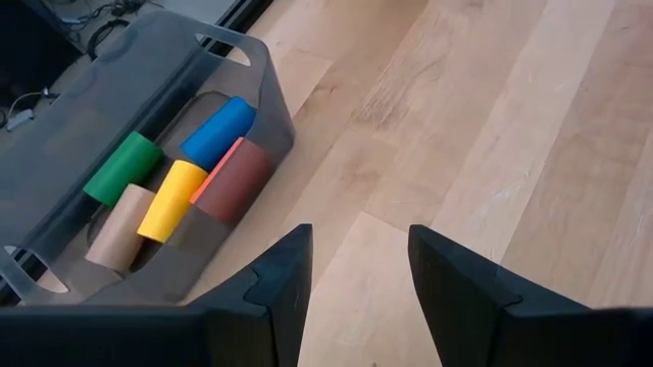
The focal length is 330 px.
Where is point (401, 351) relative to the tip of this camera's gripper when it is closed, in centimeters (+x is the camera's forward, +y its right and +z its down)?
(8.4, 3.2, 7.8)

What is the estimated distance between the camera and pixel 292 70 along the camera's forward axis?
1.012 feet

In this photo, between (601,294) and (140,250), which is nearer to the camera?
(601,294)

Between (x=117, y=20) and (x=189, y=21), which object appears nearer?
(x=189, y=21)

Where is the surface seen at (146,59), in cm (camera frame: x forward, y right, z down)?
(27.5, -15.3, -10.7)

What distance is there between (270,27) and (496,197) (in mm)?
273

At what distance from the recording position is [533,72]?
25.2cm

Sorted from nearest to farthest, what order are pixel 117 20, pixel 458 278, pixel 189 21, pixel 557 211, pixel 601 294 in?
pixel 458 278 < pixel 601 294 < pixel 557 211 < pixel 189 21 < pixel 117 20

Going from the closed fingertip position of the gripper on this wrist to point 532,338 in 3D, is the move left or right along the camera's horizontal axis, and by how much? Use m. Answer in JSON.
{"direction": "right", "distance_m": 0.021}

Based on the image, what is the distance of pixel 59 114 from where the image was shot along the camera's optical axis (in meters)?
0.239

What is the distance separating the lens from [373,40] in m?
0.303

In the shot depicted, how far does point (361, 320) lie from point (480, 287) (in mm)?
154

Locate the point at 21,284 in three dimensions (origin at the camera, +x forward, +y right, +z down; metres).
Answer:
(0.201, -0.189, 0.060)

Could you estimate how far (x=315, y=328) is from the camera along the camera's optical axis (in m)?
0.210

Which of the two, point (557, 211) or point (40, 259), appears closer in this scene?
point (557, 211)

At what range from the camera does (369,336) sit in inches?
7.91

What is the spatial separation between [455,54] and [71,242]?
0.361 metres

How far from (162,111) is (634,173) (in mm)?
365

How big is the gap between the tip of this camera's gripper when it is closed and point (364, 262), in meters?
0.116

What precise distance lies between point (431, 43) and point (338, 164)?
0.138 meters

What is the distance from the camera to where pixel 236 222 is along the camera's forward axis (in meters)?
0.251

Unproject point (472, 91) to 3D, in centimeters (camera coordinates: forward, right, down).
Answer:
(25.7, 11.2, -7.5)

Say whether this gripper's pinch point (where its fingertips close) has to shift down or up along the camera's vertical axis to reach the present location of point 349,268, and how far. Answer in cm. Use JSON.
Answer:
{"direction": "down", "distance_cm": 3.6}

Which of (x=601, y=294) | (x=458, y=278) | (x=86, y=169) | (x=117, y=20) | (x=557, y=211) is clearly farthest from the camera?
(x=117, y=20)

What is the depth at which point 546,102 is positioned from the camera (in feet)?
0.786

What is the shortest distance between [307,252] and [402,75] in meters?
0.227

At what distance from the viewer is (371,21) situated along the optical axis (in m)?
0.312
